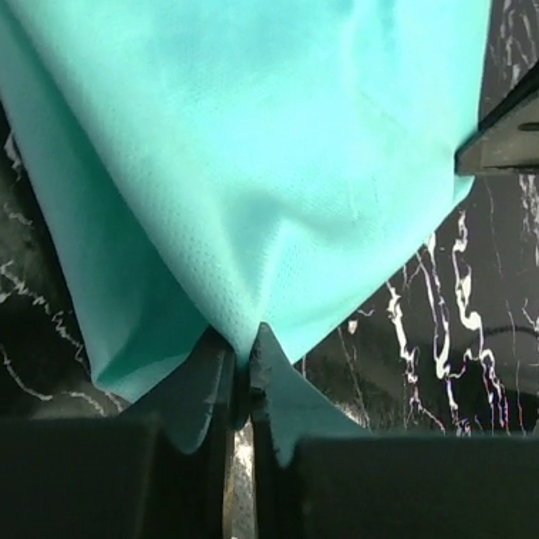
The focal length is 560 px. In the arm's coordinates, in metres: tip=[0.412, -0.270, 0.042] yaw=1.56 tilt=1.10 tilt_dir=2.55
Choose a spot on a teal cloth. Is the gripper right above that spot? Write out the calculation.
Teal cloth: pixel (241, 95)
Spot straight below the gripper: (243, 335)
Error right in the picture ~ 0.017 m
Error up in the picture ~ 0.071 m
Picture right, in the arm's axes = (cos(yaw), sin(yaw)) = (cos(1.56), sin(1.56)) = (0.011, 1.000)
Picture up, in the arm's axes = (-sin(yaw), cos(yaw)) = (-1.000, 0.011)
Move = error right * picture right + error up * picture up = 0.017 * (0.011, 1.000) + 0.071 * (-1.000, 0.011) = (-0.071, 0.018) m
Goal = tip + move = (0.412, -0.270) + (-0.071, 0.018) = (0.341, -0.252) m
Length of the move = sqrt((-0.071)**2 + 0.018**2) = 0.073 m
Lined up (within 0.02 m)? 0.073 >= 0.02, so no
